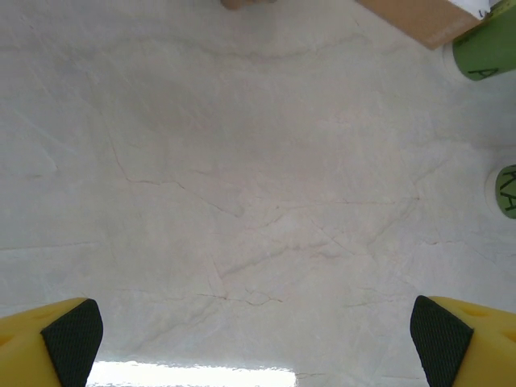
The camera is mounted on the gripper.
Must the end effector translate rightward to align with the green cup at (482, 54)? Yes.
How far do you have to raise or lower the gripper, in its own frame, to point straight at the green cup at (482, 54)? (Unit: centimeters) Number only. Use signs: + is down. -6.0
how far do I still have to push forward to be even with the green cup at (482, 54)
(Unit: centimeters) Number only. 30.6
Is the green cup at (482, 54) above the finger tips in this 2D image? Yes.
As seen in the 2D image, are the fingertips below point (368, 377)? No.
